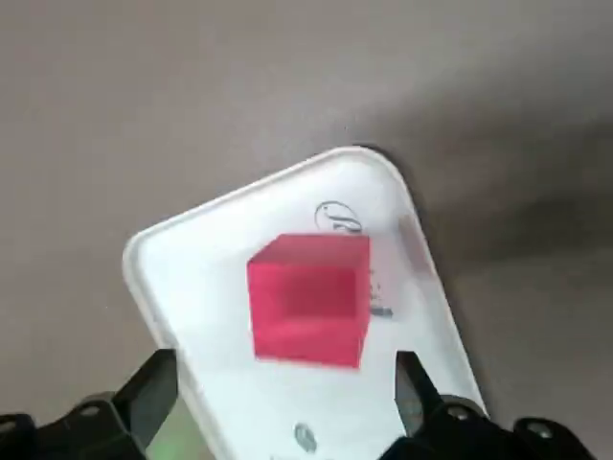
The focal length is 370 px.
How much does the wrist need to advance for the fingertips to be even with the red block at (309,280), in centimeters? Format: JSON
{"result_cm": 4.6}
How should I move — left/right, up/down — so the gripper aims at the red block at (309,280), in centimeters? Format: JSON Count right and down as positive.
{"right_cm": 0.8, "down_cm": -2.1}
